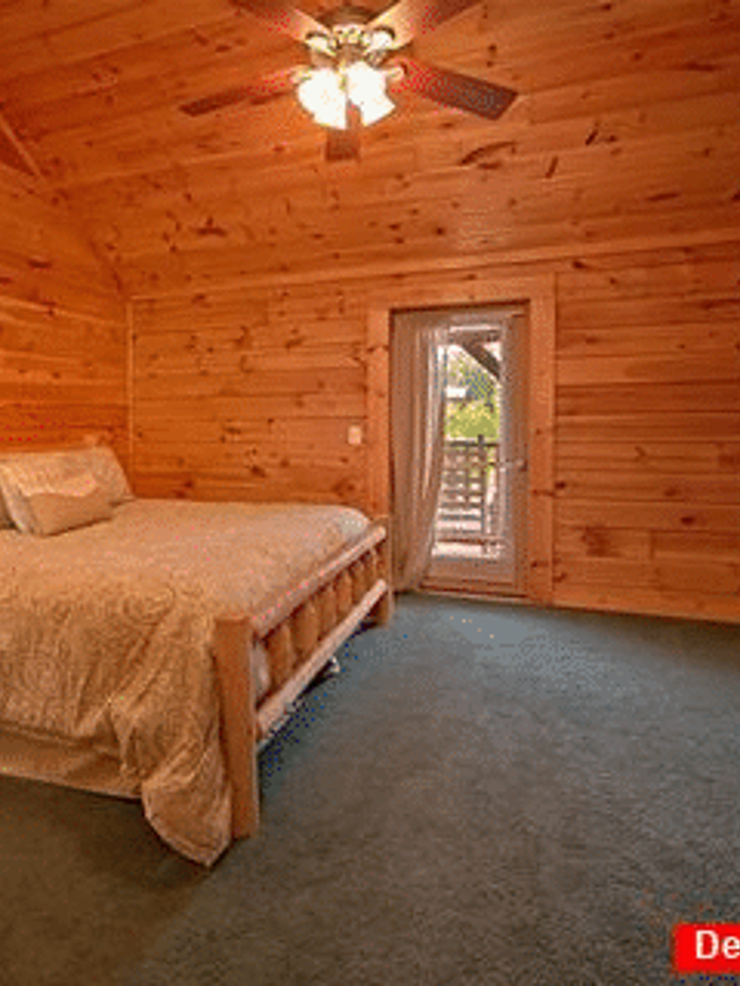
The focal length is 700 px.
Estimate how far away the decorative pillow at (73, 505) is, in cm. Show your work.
Opposite edges: (30, 515), (109, 494)
Physical size ≈ 36.8 cm
Size in the image = √((109 − 30)² + (515 − 494)²) = 82 px
Depth = focal length × physical size ÷ size in the image = 700 × 36.8 ÷ 82 = 314.1 cm
